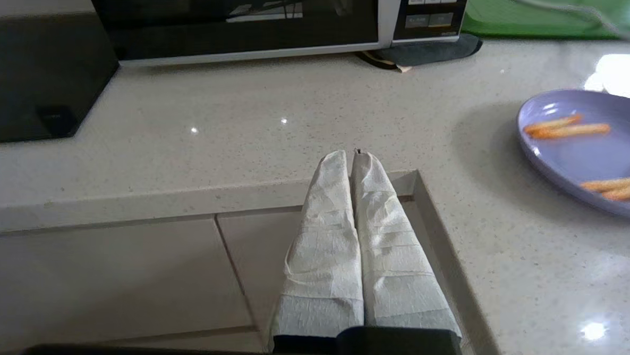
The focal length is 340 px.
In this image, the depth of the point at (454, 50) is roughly 500mm.
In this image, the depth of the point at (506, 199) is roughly 321mm.
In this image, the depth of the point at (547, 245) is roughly 285mm.
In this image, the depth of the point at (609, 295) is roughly 253mm.
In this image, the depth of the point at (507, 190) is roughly 328mm.
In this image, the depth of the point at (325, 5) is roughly 445mm.
